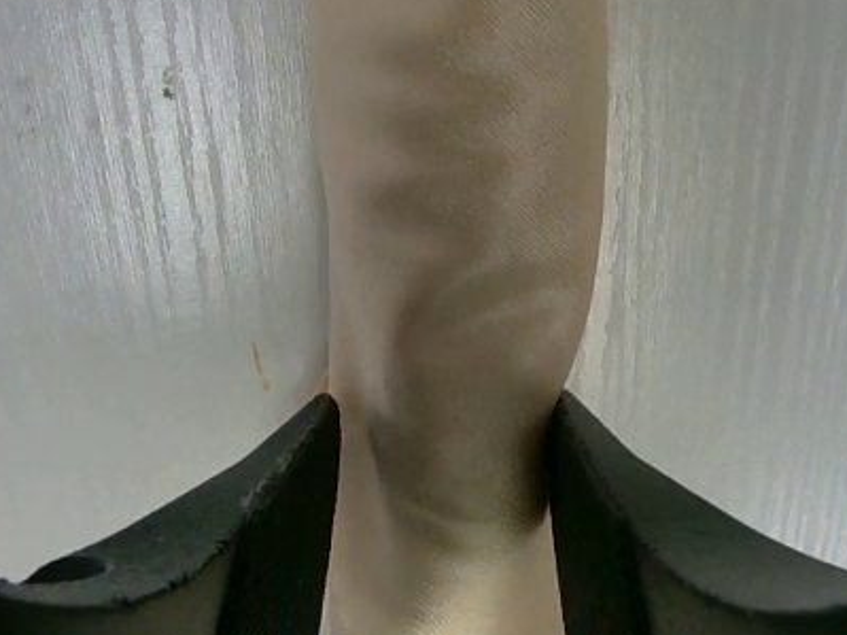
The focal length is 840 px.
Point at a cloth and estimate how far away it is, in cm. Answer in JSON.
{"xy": [459, 13], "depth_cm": 11.2}
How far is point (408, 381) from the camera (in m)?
0.131
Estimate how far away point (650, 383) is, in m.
0.170
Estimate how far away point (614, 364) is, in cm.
16.7
